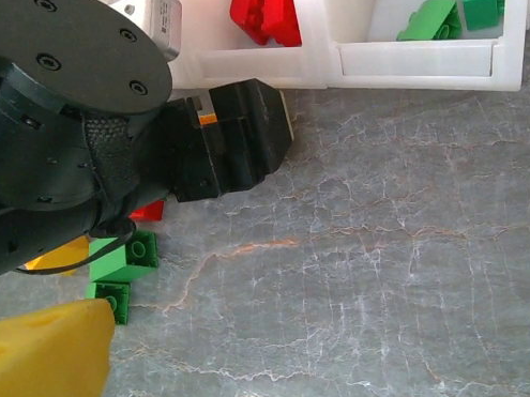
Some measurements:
The fingertips will meet the small green lego at x=435, y=21 after a gripper-frame move of 6.7 centimeters to the right, 3.9 centimeters up and 20.0 centimeters forward.
The green brick at x=133, y=260 sits 27.3 centimeters from the gripper's fingertips.
